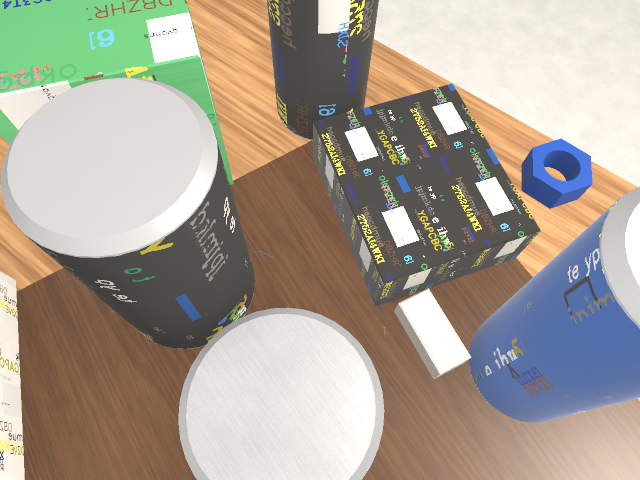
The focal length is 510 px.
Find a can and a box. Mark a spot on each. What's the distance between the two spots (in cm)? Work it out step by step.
Can: pixel (281, 401), depth: about 20.8 cm
Box: pixel (419, 192), depth: about 25.1 cm
Difference across the image: about 11.0 cm
Depth difference = 25.1 - 20.8 = 4.3 cm
Straight-line distance = sqrt(difference across the image^2 + depth difference^2) = sqrt(11.0^2 + 4.3^2) = 11.8 cm
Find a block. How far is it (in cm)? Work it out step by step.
Position in the image: (431, 333)
Edges: (410, 297), (452, 368)
Size in the image = sqrt((452 - 410)^2 + (368 - 297)^2) = 82 px
Actual size: about 3.8 cm
Distance from the camera = focal length * actual size / size in the image = 510 * 3.8 / 82 = 23.6 cm
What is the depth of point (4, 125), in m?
0.207
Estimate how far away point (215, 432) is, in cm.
20.3
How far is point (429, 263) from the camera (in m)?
0.235
